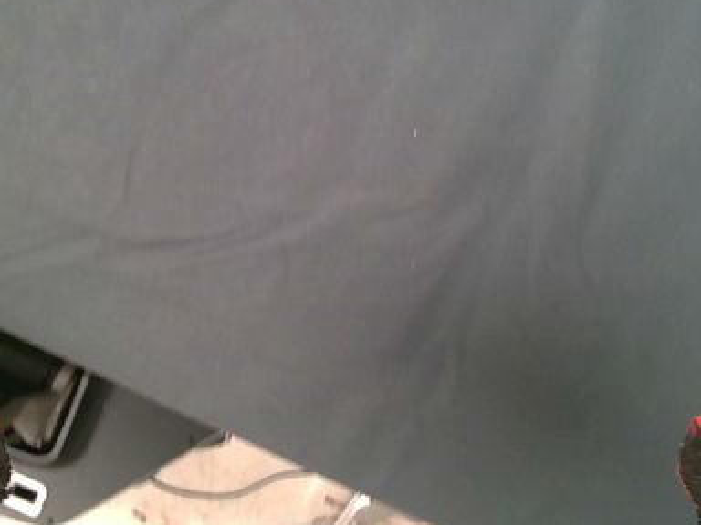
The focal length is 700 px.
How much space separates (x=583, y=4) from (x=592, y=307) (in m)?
0.128

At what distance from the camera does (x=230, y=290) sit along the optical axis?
310 mm

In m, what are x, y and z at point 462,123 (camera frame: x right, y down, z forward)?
(0.046, -0.058, 0.297)

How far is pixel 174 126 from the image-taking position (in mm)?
290

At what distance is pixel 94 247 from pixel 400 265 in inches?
5.34

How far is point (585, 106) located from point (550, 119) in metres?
0.015

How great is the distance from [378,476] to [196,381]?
9.9cm

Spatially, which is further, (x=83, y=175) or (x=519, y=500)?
(x=519, y=500)

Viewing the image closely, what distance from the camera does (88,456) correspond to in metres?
0.932

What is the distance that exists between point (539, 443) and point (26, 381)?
711mm

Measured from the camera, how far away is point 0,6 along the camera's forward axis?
27.2 cm

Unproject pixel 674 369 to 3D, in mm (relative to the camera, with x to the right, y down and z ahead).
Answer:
(146, 48, 330)

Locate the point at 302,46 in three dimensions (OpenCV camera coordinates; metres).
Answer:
(-0.020, -0.088, 0.285)

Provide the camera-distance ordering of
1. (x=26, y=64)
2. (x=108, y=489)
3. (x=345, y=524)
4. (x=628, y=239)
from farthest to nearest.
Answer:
(x=345, y=524)
(x=108, y=489)
(x=628, y=239)
(x=26, y=64)

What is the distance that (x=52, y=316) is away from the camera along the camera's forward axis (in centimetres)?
31.0

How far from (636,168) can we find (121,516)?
1208 mm

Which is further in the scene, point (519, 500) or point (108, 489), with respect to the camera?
point (108, 489)

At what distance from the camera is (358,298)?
1.029ft

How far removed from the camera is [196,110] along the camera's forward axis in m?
0.289

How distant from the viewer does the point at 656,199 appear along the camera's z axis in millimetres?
308

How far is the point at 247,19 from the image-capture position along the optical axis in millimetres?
281

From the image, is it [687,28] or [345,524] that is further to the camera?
[345,524]

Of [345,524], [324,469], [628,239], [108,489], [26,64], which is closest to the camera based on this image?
[26,64]
